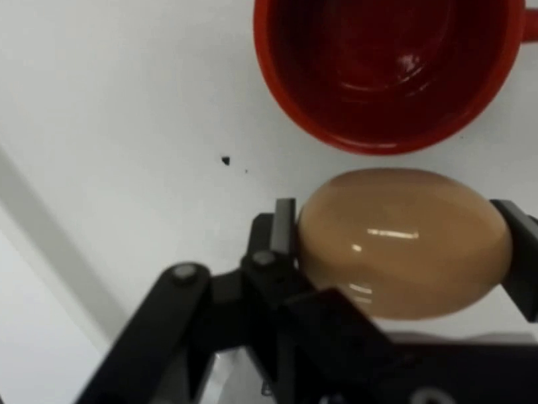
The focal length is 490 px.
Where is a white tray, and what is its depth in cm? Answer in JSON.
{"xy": [67, 66], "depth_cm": 27.5}
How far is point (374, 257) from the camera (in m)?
0.14
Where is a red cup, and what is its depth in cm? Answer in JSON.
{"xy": [394, 20], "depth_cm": 23.0}
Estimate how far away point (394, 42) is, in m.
0.23
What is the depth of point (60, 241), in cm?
31.2
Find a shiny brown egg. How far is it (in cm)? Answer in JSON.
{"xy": [406, 238], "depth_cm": 14.2}
